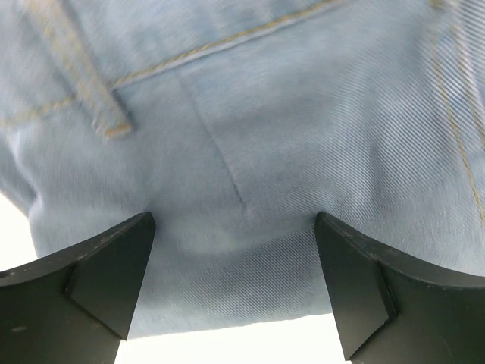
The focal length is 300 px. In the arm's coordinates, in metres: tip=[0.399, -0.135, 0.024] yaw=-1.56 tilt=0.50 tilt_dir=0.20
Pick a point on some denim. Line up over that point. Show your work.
Denim: at (271, 113)
Spot straight below the gripper: (233, 218)
Gap right in the image ≈ 0.018 m
Gap up in the image ≈ 0.052 m
Image right, in the arm's axes = (cos(yaw), sin(yaw)) = (cos(-1.56), sin(-1.56)) = (0.011, -1.000)
Image up, in the arm's axes = (-sin(yaw), cos(yaw)) = (1.000, 0.011)
Move = gap right × image right + gap up × image up = 0.018 × (0.011, -1.000) + 0.052 × (1.000, 0.011) = (0.052, -0.017) m
Goal = tip + move = (0.399, -0.135) + (0.052, -0.017) = (0.451, -0.152) m
Length of the move = √(0.052² + (-0.017)²) = 0.055 m
Lined up before moving (within 0.02 m)? 0.055 ≥ 0.02, so no
